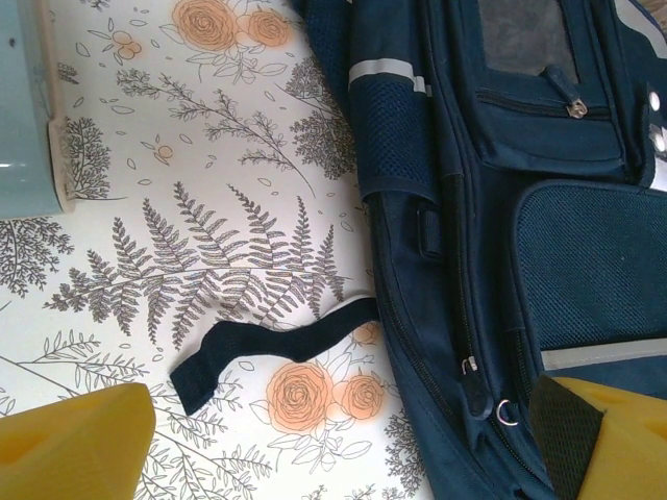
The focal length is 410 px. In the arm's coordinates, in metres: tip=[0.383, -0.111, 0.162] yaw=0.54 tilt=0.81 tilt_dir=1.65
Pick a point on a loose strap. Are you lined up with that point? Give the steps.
Loose strap: at (261, 349)
Spot straight below the gripper: (232, 374)
Offset right in the image ≈ 0.008 m
Offset up in the image ≈ 0.014 m
Image right, in the arm's axes = (cos(yaw), sin(yaw)) = (cos(0.54), sin(0.54)) = (0.858, 0.514)
Image up, in the arm's axes = (-sin(yaw), cos(yaw)) = (-0.514, 0.858)
Move = offset right × image right + offset up × image up = 0.008 × (0.858, 0.514) + 0.014 × (-0.514, 0.858) = (0.000, 0.016) m
Target = tip + move = (0.383, -0.111) + (0.000, 0.016) = (0.383, -0.095) m
Distance to move = √(0.000² + 0.016²) = 0.016 m
Lined up (within 0.02 m)? 0.016 < 0.02, so yes
